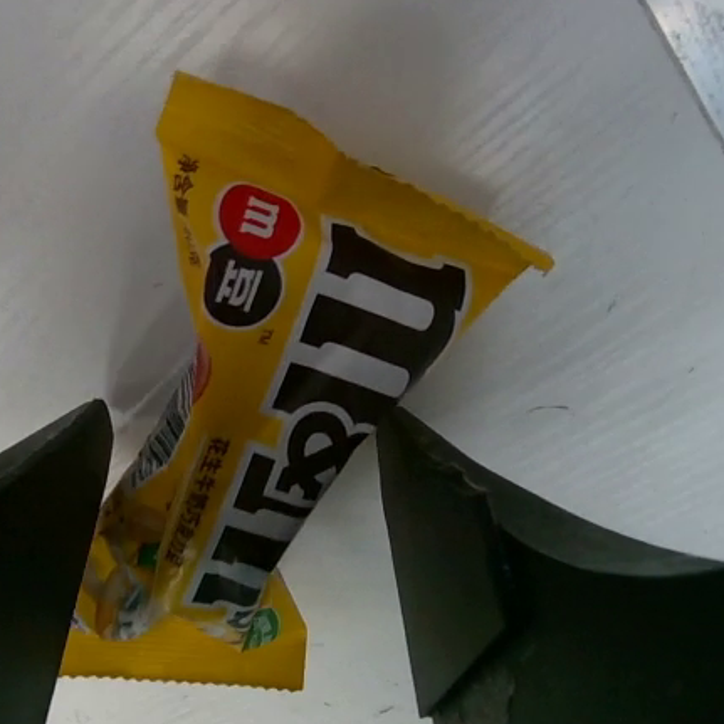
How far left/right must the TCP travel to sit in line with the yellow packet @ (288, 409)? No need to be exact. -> right 1 cm
